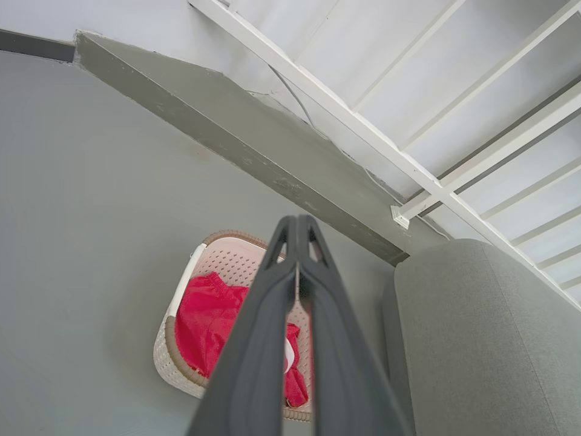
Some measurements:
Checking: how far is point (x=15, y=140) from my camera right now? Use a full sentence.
Measured from the camera, point (x=15, y=140) is 18.6 inches away.
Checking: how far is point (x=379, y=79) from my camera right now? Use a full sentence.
Measured from the camera, point (x=379, y=79) is 28.7 inches away.
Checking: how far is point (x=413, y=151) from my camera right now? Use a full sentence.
Measured from the camera, point (x=413, y=151) is 39.6 inches away.
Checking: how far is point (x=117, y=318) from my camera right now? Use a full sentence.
Measured from the camera, point (x=117, y=318) is 17.1 inches away.
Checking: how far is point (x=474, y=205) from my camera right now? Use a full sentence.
Measured from the camera, point (x=474, y=205) is 42.8 inches away.
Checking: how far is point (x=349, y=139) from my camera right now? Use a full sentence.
Measured from the camera, point (x=349, y=139) is 40.6 inches away.
